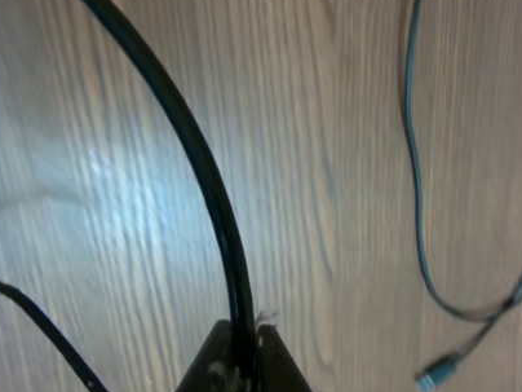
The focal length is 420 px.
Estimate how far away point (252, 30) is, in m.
0.243
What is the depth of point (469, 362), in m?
0.411
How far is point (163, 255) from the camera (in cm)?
26.7
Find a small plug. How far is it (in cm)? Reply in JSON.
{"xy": [437, 373], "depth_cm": 39.0}
